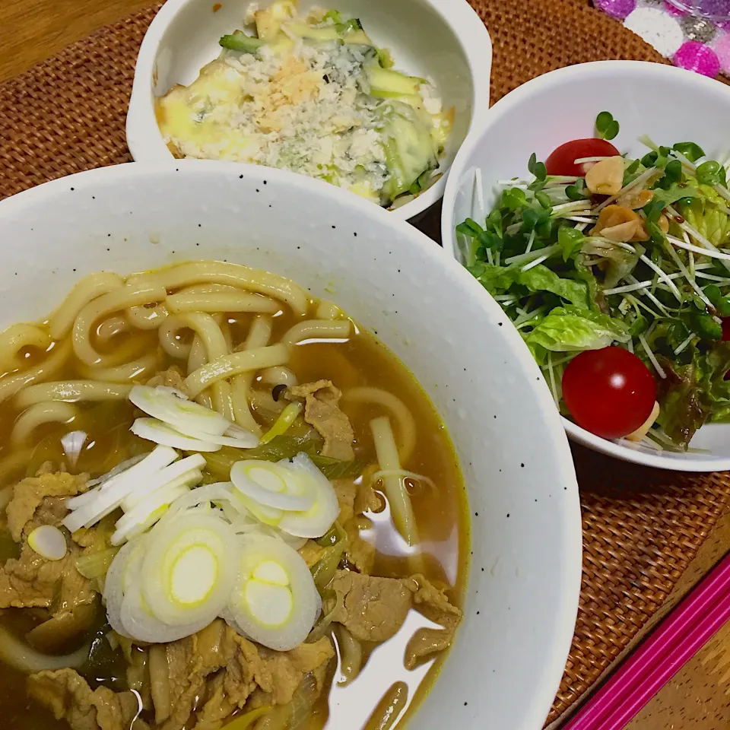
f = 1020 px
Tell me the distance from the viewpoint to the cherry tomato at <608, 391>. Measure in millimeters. 293mm
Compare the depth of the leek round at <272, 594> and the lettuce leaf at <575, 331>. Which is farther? the lettuce leaf
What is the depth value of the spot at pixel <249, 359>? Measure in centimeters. 28.5cm
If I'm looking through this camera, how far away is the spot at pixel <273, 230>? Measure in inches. 10.6in
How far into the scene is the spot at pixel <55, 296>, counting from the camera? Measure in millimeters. 276mm
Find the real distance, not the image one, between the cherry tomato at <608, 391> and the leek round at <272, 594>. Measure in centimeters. 11.4cm
